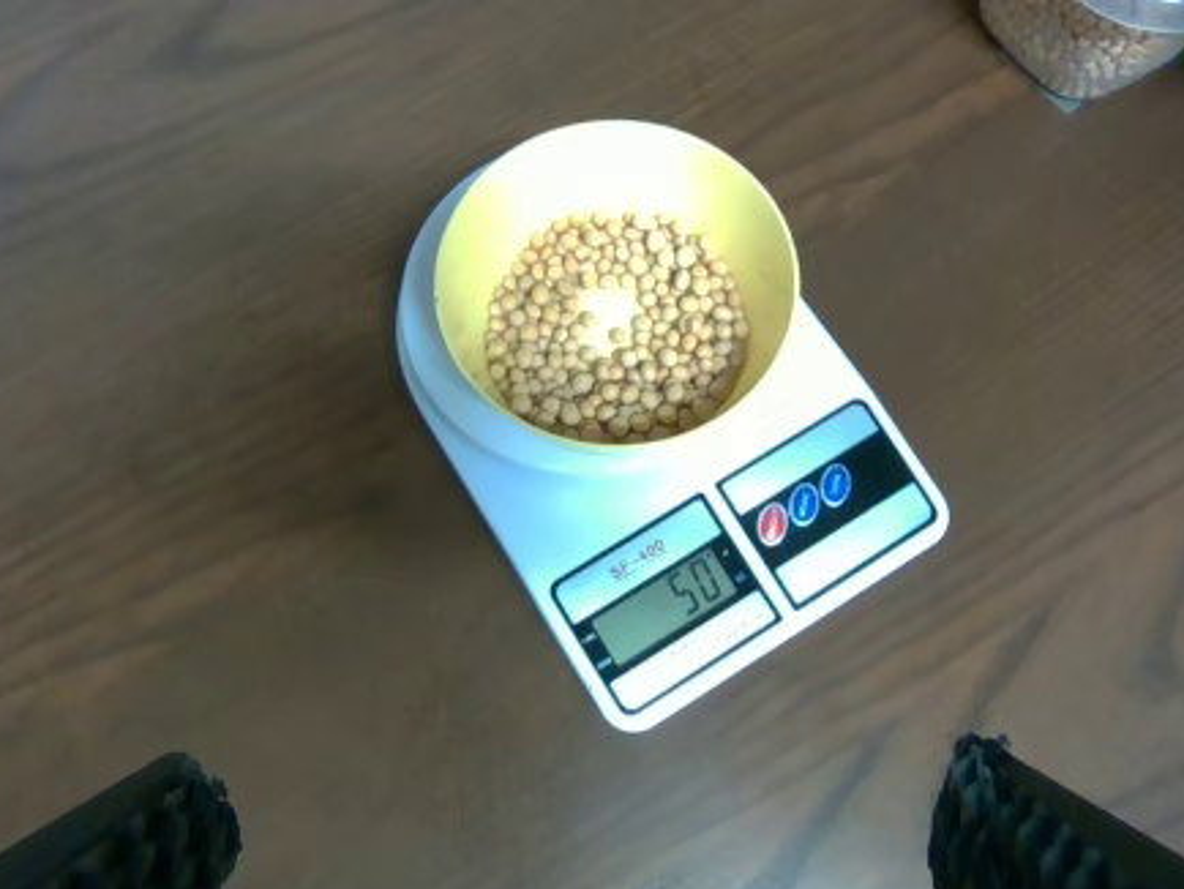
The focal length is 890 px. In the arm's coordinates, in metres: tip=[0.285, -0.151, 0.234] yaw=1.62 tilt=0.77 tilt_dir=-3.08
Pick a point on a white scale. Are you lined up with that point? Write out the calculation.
White scale: pixel (683, 557)
Spot straight below the gripper: (588, 791)
Offset right in the picture ≈ 0.034 m
Offset up in the picture ≈ 0.082 m
Picture right, in the arm's axes = (cos(yaw), sin(yaw)) = (cos(1.62), sin(1.62)) = (-0.049, 0.999)
Picture up, in the arm's axes = (-sin(yaw), cos(yaw)) = (-0.999, -0.049)
Move = offset right × picture right + offset up × picture up = 0.034 × (-0.049, 0.999) + 0.082 × (-0.999, -0.049) = (-0.084, 0.030) m
New position = tip + move = (0.285, -0.151) + (-0.084, 0.030) = (0.201, -0.121) m
Distance to move = √((-0.084)² + 0.030²) = 0.089 m
Lined up (within 0.02 m)? 0.089 ≥ 0.02, so no
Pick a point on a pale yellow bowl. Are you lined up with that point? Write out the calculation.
Pale yellow bowl: pixel (612, 164)
Spot straight below the gripper: (588, 791)
Offset right in the picture ≈ 0.007 m
Offset up in the picture ≈ 0.212 m
Picture right, in the arm's axes = (cos(yaw), sin(yaw)) = (cos(1.62), sin(1.62)) = (-0.049, 0.999)
Picture up, in the arm's axes = (-sin(yaw), cos(yaw)) = (-0.999, -0.049)
Move = offset right × picture right + offset up × picture up = 0.007 × (-0.049, 0.999) + 0.212 × (-0.999, -0.049) = (-0.212, -0.003) m
New position = tip + move = (0.285, -0.151) + (-0.212, -0.003) = (0.073, -0.154) m
Distance to move = √((-0.212)² + (-0.003)²) = 0.212 m
Lined up (within 0.02 m)? 0.212 ≥ 0.02, so no
